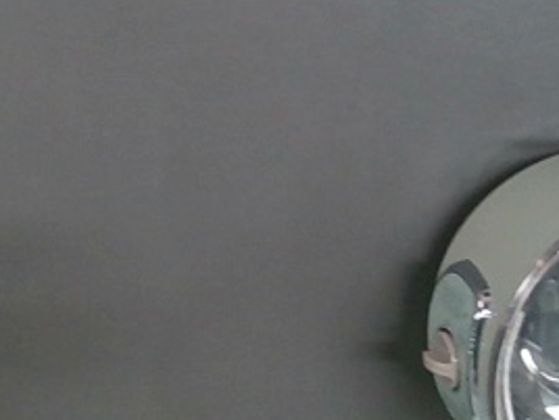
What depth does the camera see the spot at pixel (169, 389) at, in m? Estimated at 0.636 m.
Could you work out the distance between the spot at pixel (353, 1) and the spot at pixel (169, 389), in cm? ~32.6 cm
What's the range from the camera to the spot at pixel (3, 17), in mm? I'd say 552 mm.
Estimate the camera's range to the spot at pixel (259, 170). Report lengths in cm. The camera is 60.2 cm from the spot at pixel (259, 170).
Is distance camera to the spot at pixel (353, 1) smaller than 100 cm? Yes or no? Yes
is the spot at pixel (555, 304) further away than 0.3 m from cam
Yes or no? Yes
